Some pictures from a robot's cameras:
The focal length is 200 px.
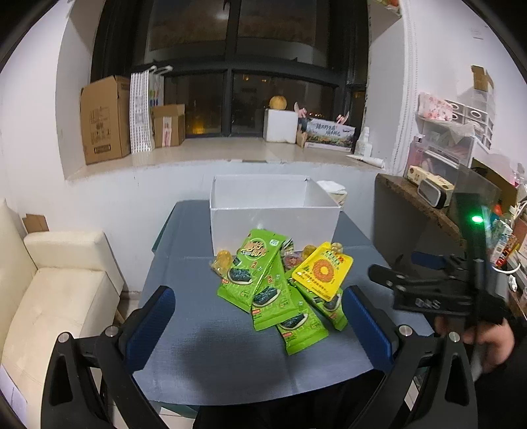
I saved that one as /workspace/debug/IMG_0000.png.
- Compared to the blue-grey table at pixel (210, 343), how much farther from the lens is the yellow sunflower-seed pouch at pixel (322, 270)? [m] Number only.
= 0.093
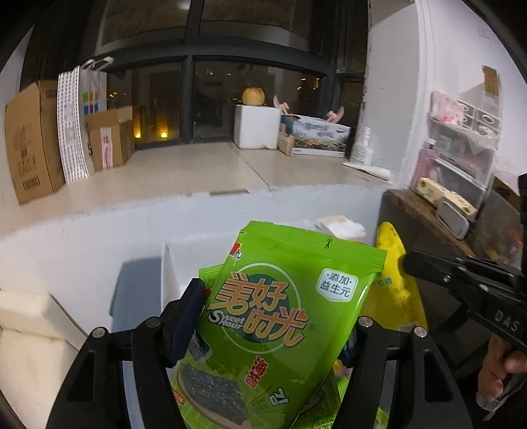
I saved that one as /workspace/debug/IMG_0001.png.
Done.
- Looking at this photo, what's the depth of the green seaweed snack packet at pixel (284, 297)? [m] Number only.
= 0.082
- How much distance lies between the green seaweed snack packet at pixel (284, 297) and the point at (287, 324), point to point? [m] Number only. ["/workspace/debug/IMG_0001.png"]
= 0.012
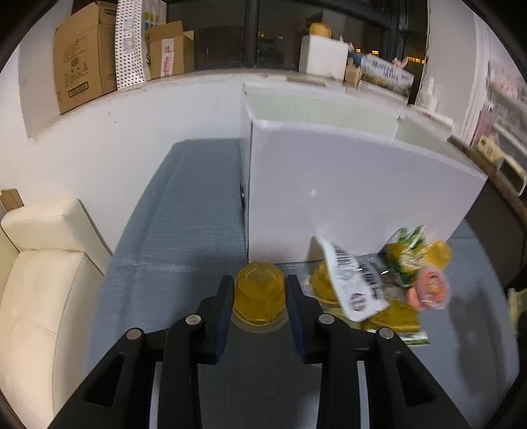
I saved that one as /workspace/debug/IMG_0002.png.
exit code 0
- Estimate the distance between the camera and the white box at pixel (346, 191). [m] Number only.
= 0.123
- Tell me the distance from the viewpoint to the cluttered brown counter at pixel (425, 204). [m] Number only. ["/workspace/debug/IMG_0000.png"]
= 0.544
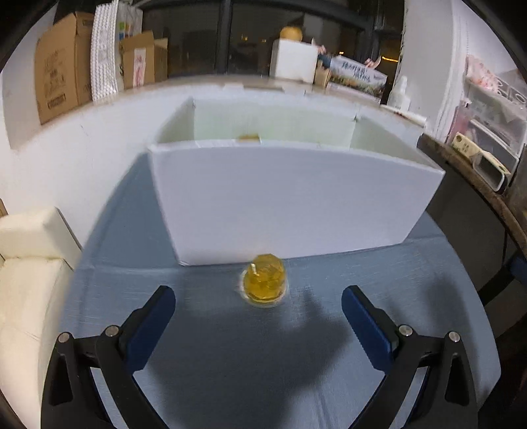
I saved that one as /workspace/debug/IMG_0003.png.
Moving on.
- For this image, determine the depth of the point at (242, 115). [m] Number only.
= 0.271
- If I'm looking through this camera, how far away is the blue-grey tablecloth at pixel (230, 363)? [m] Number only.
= 0.128
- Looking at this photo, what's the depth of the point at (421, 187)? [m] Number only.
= 0.158
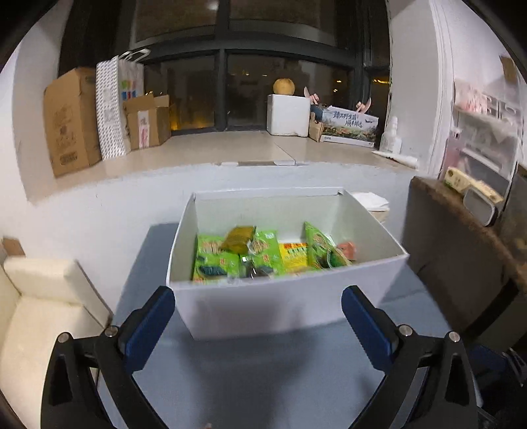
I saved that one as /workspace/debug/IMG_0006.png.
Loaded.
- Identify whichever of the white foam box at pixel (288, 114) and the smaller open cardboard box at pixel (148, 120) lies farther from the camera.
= white foam box
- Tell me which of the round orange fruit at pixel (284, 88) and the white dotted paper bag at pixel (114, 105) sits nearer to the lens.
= white dotted paper bag
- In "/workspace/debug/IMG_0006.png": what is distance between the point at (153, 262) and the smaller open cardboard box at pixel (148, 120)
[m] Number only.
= 0.561
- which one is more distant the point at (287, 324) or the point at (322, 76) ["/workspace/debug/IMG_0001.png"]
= point at (322, 76)
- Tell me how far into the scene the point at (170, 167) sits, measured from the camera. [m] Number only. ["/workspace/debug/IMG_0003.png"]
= 0.109
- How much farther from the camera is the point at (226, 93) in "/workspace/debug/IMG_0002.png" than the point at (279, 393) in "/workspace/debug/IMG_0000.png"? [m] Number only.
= 0.125
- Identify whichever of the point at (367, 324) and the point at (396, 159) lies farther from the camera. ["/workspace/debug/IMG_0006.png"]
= point at (396, 159)
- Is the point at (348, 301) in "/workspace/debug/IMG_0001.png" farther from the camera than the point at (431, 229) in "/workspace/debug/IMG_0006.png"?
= No
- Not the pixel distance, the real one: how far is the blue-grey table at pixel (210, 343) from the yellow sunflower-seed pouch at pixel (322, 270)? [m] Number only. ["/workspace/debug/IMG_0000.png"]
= 0.238
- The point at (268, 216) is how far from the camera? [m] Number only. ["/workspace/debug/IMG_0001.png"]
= 0.511
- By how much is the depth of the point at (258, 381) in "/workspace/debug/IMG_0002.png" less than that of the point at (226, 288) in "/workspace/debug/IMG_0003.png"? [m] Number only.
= 0.066
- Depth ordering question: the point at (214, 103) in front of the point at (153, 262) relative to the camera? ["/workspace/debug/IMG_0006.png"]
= No
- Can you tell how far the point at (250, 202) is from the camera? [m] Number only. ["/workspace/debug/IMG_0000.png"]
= 0.604
